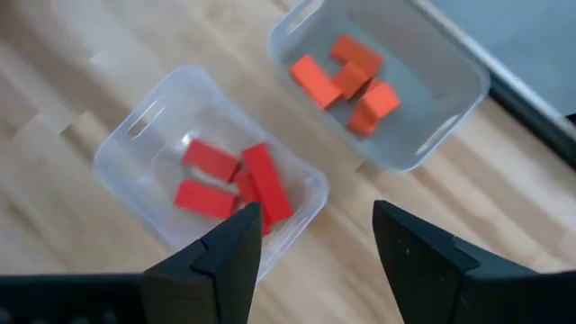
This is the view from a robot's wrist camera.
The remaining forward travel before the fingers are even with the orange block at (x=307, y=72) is 253 mm.
